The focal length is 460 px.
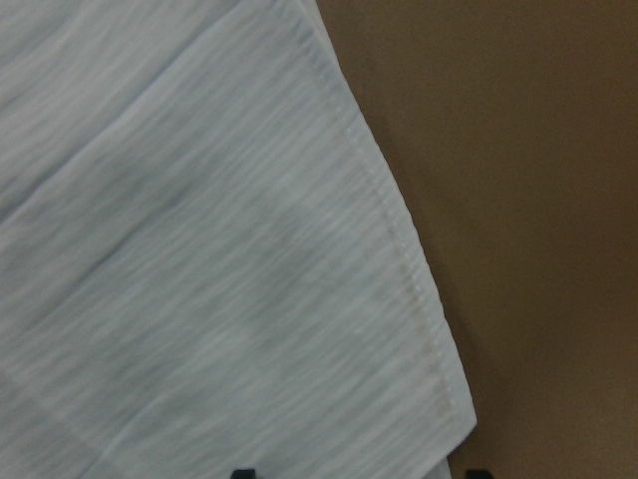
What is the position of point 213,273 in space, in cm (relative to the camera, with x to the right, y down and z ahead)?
(-3.5, 1.2, 15.3)

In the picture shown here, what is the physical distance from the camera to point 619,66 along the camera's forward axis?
0.505 ft

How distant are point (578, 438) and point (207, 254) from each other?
13.6cm

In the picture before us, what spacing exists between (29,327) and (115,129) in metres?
0.072

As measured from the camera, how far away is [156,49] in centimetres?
15.5

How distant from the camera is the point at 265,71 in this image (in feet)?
0.505

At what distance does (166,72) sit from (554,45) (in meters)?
0.131

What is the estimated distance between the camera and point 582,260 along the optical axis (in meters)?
0.152

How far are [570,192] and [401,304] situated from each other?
6.8 centimetres

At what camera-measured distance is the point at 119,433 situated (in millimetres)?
150

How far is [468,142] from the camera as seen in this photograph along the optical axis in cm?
15.4

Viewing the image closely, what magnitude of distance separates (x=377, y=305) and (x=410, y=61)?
3.25 inches

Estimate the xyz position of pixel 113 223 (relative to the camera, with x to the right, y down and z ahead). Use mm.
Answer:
(-69, -5, 153)

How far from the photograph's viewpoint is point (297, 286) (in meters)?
0.152

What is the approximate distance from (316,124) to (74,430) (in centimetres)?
12.9

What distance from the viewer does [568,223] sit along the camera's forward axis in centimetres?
15.3

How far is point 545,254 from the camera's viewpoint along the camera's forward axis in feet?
0.500

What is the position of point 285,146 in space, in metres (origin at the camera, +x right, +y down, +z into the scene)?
(-0.012, -0.031, 0.154)
